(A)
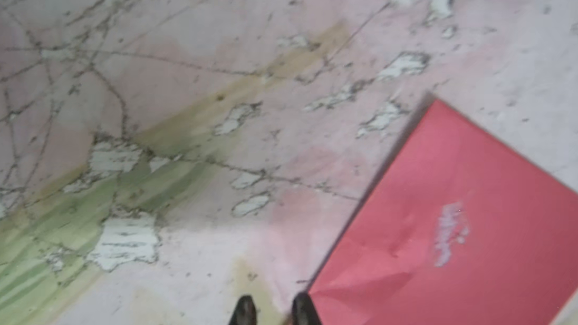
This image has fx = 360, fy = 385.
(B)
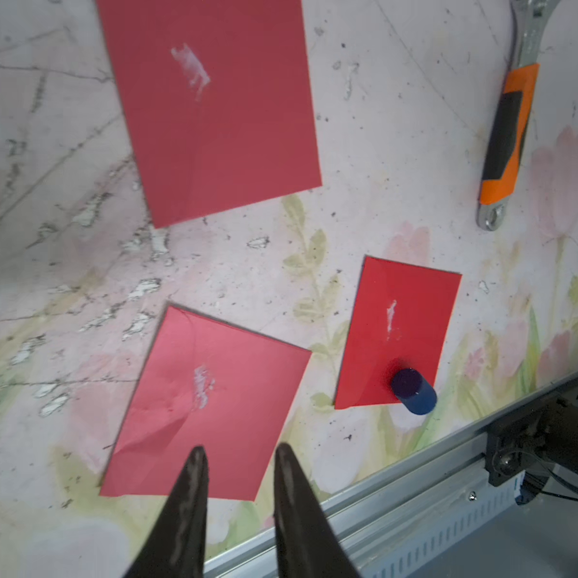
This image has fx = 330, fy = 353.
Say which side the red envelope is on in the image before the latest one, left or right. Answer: right
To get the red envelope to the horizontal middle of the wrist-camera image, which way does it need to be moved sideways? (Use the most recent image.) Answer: left
